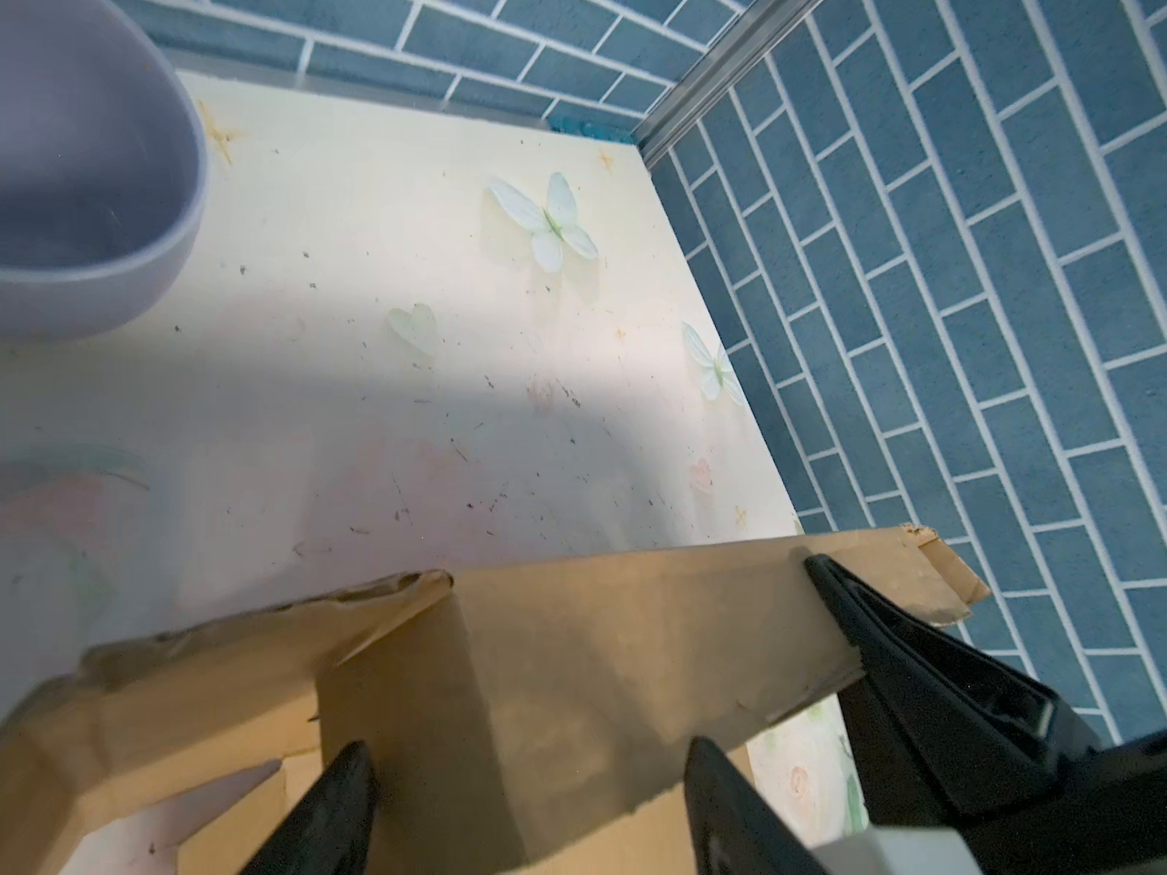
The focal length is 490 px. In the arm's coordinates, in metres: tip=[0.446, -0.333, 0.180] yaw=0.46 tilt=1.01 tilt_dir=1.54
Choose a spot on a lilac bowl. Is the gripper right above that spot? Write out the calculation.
Lilac bowl: pixel (17, 190)
Where the gripper would land: (519, 763)
Gap right in the picture: about -0.136 m
Gap up in the picture: about 0.188 m
Picture right, in the arm's axes = (cos(yaw), sin(yaw)) = (cos(0.46), sin(0.46)) = (0.896, 0.444)
Picture up, in the arm's axes = (-sin(yaw), cos(yaw)) = (-0.444, 0.896)
Move = gap right * picture right + gap up * picture up = -0.136 * (0.896, 0.444) + 0.188 * (-0.444, 0.896) = (-0.205, 0.108) m
Goal = tip + move = (0.446, -0.333) + (-0.205, 0.108) = (0.241, -0.225) m
Distance to move = sqrt((-0.205)^2 + 0.108^2) = 0.232 m
Lined up (within 0.02 m)? 0.232 >= 0.02, so no
